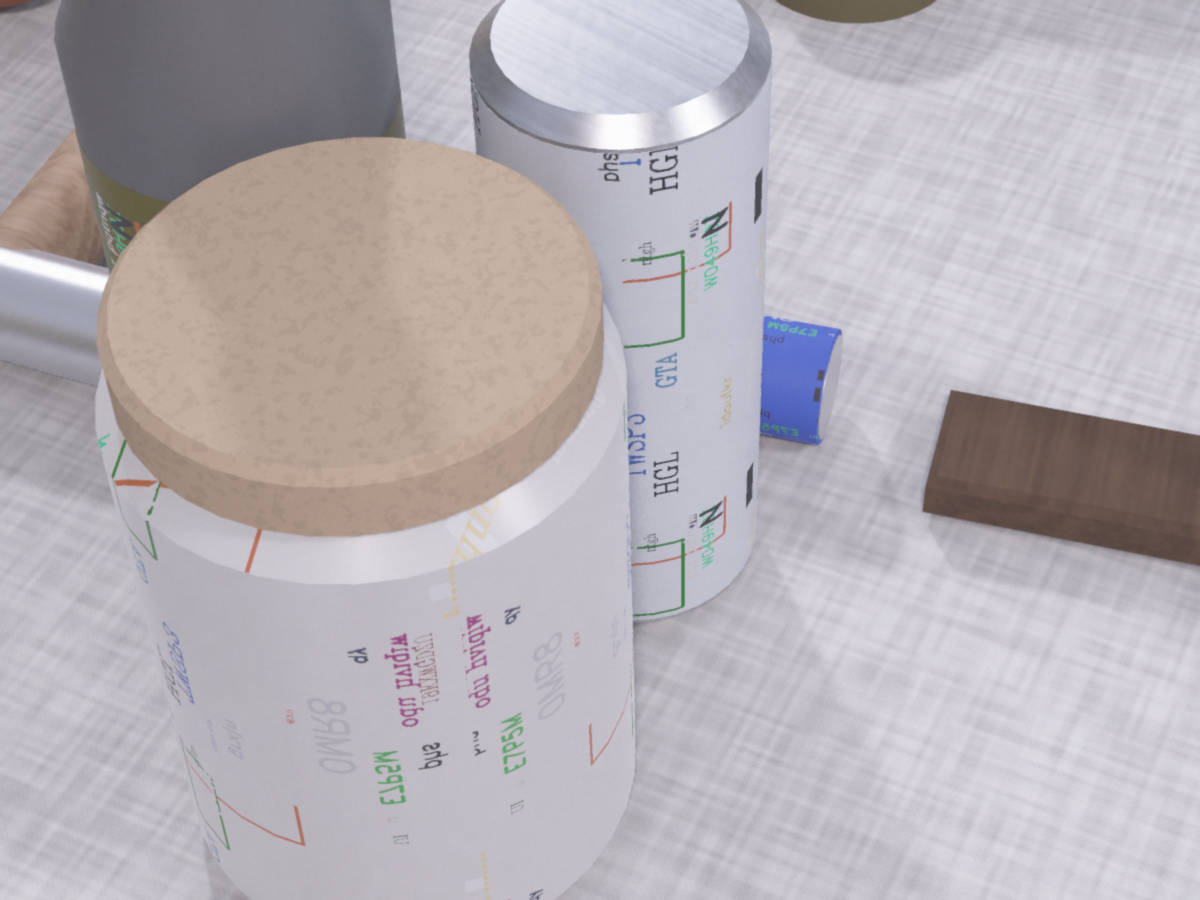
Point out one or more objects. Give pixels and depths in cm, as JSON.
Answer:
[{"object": "jar", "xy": [379, 520], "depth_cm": 35.4}]

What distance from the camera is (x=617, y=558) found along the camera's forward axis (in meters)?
0.40

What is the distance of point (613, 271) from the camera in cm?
41.6

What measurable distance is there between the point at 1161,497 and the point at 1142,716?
0.05 metres

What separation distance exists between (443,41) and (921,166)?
0.439 ft

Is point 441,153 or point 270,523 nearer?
point 270,523

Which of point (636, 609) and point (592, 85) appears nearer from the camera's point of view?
point (592, 85)

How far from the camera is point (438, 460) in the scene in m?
0.35

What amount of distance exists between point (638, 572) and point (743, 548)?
2.7 cm

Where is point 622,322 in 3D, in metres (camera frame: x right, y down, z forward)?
(0.004, -0.023, 0.425)

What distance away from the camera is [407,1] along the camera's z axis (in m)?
0.64

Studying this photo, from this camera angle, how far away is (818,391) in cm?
50.8

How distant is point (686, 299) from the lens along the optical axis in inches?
16.71

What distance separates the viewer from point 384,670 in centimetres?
37.4

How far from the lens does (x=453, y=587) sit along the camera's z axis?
0.36m

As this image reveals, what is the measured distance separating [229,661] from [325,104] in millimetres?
97

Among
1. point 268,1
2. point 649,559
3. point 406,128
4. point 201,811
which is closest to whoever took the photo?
point 268,1

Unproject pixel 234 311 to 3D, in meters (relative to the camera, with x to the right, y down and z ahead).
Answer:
(-0.057, -0.022, 0.371)
